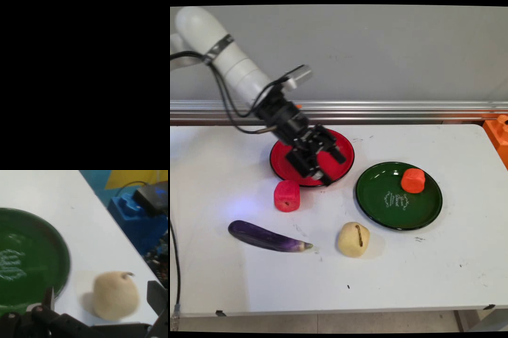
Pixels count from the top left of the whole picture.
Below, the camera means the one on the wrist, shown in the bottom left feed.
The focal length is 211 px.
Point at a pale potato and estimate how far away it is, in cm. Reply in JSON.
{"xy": [116, 295], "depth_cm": 30.3}
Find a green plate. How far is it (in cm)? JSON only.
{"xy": [35, 285], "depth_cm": 36.1}
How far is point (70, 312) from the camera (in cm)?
35.2
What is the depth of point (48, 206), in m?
0.497
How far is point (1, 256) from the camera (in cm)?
38.3
